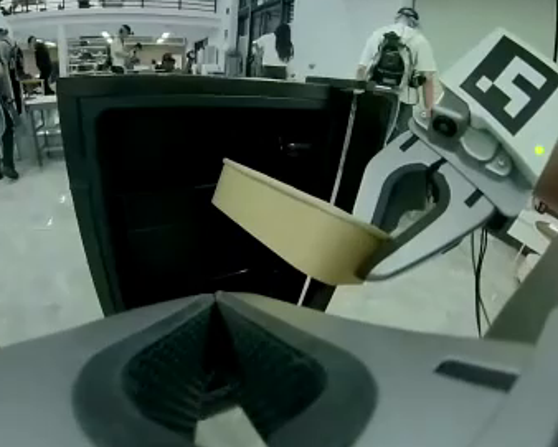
Compare the surface at (28,175) with the surface at (103,251): which one is closer to the camera?
Looking at the surface at (28,175) and the surface at (103,251), what sits nearer the lens is the surface at (103,251).

Check whether the distance from the camera to the surface at (43,129) is below 1 m. Answer yes or no.
No

farther from camera: the surface at (413,287) than the surface at (22,141)? Answer yes or no.
No

Compare the depth of the surface at (98,193) and the surface at (316,106); which is closer to the camera?
When the surface at (98,193) and the surface at (316,106) are compared by distance to the camera, the closer is the surface at (98,193).

Estimate how far the surface at (316,106) lies from the surface at (103,251) in the physical scene.
The vector from the surface at (103,251) to the surface at (316,106) has a length of 0.33 m.

How far is the surface at (43,129) to the surface at (22,141)?
The surface at (43,129) and the surface at (22,141) are 0.48 m apart.

The surface at (28,175) to the surface at (98,193), how far?
The Euclidean distance from the surface at (28,175) to the surface at (98,193) measures 2.88 m.

